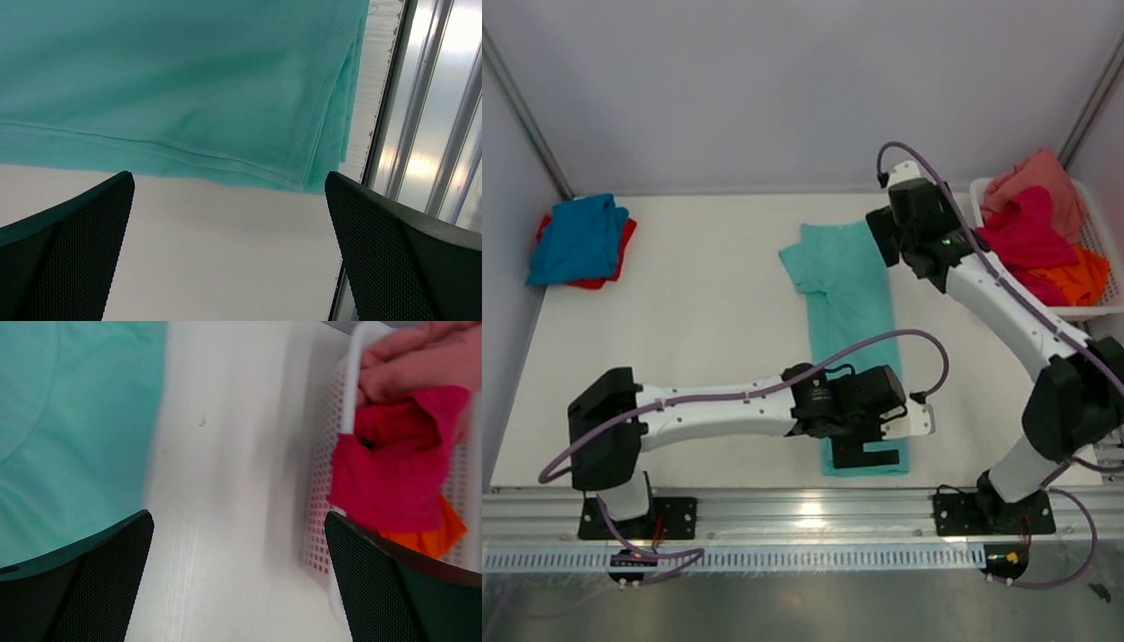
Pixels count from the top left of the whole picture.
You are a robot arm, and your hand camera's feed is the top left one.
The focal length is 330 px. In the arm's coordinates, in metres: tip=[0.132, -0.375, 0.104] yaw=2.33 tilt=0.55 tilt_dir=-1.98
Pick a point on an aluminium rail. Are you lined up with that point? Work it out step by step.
Aluminium rail: at (444, 105)
Where the gripper would land: (257, 123)
Offset right in the picture ≈ 0.115 m
Offset up in the picture ≈ 0.019 m
Picture right, in the arm's axes = (cos(yaw), sin(yaw)) = (cos(2.33), sin(2.33)) = (-0.688, 0.725)
Picture up, in the arm's axes = (-sin(yaw), cos(yaw)) = (-0.725, -0.688)
Move = offset right · picture right + offset up · picture up = 0.115 · (-0.688, 0.725) + 0.019 · (-0.725, -0.688) = (-0.093, 0.070) m
Goal = tip + move = (0.132, -0.375) + (-0.093, 0.070) = (0.039, -0.305) m
Length of the move = √((-0.093)² + 0.070²) = 0.116 m
Lined up (within 0.02 m)? 0.116 ≥ 0.02, so no
